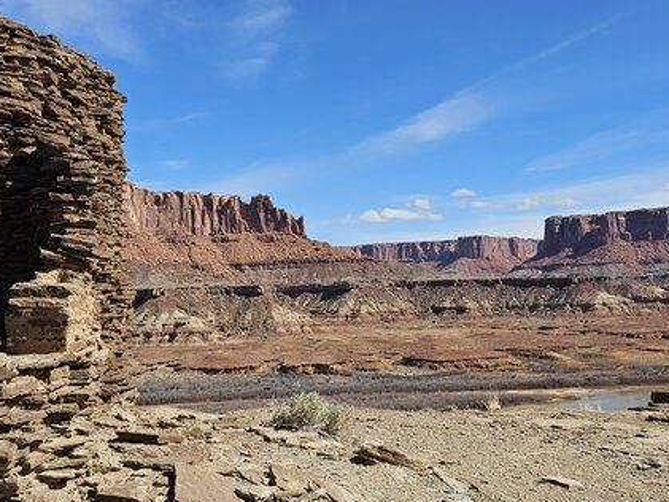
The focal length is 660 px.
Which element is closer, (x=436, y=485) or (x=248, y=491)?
(x=248, y=491)

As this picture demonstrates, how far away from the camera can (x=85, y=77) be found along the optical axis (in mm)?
13087

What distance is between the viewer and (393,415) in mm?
22890

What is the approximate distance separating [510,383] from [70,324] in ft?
137

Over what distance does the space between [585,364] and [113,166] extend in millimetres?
51240

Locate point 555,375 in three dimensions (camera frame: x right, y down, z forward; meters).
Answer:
(16.01, 9.18, 51.15)

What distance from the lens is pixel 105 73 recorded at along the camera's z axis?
13.8 meters

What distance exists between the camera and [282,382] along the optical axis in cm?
4806

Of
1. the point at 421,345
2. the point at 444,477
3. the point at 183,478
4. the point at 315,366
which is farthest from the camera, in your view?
the point at 421,345

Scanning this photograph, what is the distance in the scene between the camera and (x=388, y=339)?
73404 millimetres

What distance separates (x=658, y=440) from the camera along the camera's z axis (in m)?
20.2

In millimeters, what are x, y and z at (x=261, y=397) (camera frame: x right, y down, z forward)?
(-4574, 9011, 40386)

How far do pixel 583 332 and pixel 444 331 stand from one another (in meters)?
15.0

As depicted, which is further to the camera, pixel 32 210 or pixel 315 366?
pixel 315 366

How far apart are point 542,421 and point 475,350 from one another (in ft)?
132

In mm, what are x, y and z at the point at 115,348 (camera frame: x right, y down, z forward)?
(-4559, 2030, 13290)

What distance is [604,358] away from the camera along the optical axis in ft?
197

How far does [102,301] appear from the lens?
13020 mm

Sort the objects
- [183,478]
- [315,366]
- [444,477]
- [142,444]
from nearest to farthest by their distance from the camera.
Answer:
[183,478] → [142,444] → [444,477] → [315,366]

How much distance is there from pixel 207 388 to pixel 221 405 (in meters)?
8.63

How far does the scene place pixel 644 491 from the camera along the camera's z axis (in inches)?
563

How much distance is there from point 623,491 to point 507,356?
45.9 meters
